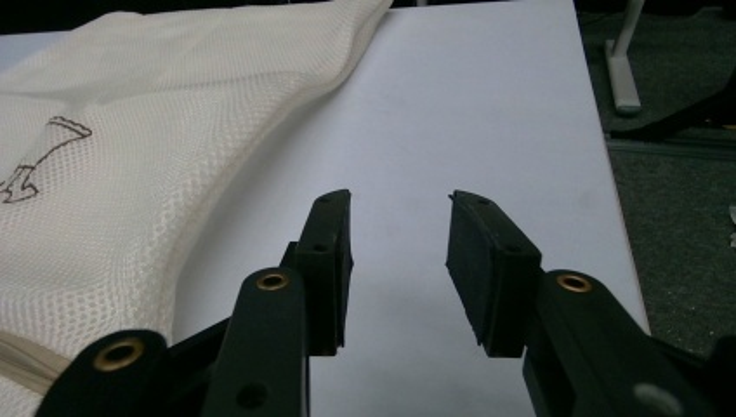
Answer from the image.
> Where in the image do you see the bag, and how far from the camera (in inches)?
(139,146), 9.7 inches
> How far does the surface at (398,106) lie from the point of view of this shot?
Measured from the camera, the surface at (398,106) is 9.9 inches away.
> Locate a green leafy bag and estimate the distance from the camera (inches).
I can't answer that: there isn't a green leafy bag in the photo.
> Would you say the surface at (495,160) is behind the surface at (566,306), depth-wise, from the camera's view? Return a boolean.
True
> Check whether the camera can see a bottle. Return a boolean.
False
